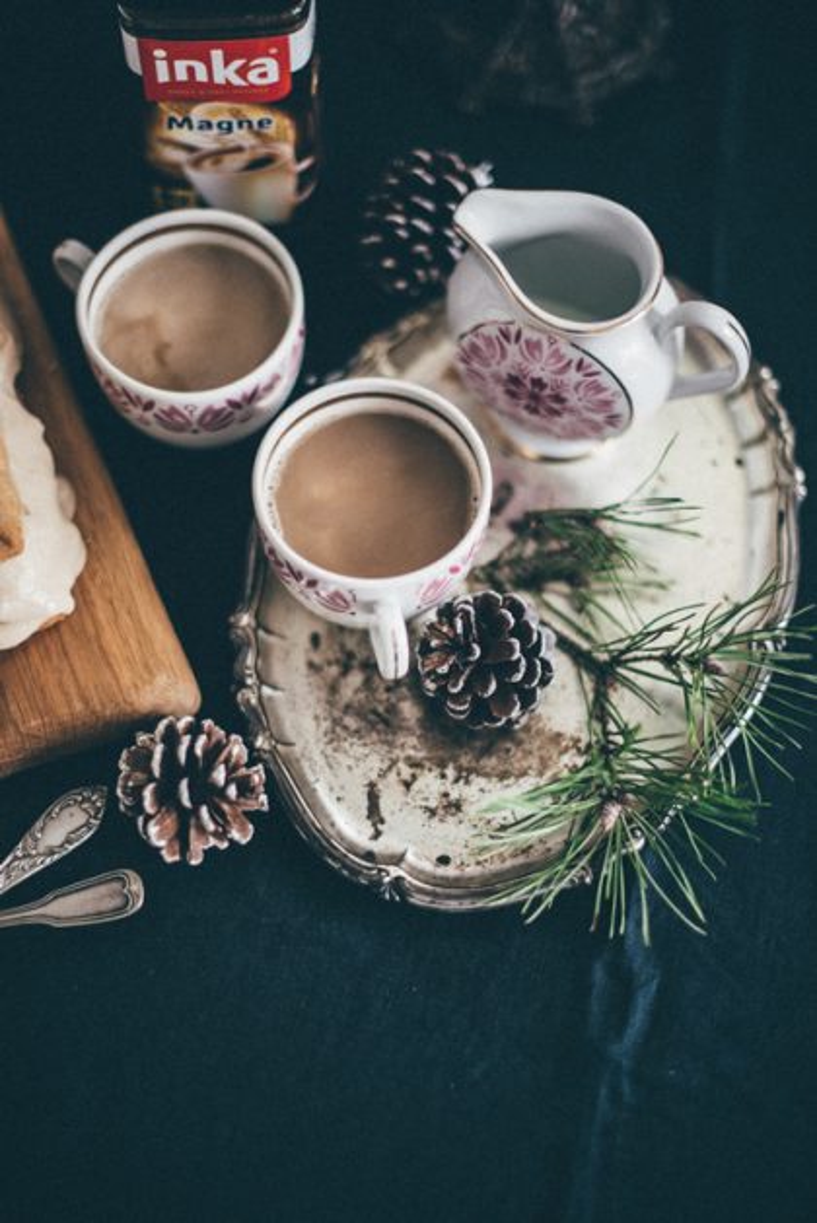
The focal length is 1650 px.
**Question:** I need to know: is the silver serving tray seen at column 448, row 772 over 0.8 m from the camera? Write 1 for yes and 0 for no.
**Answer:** 0

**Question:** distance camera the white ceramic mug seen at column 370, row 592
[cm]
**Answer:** That's 58.3 cm.

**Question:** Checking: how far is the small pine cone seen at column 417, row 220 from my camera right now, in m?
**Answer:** Depth: 0.664 m.

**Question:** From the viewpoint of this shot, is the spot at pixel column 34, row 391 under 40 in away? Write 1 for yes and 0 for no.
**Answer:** 1

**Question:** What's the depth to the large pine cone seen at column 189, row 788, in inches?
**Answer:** Approximately 24.1 in.

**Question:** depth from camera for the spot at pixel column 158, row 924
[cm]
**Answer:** Roughly 63.0 cm.

